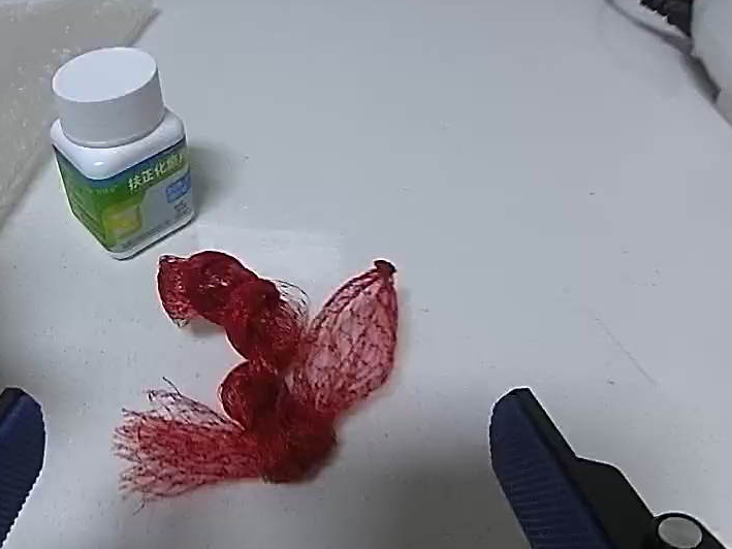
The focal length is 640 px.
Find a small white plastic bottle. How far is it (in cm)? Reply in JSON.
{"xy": [122, 149], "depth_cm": 20.6}
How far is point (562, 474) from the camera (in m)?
0.082
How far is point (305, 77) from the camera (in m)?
0.327
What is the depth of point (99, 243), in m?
0.241
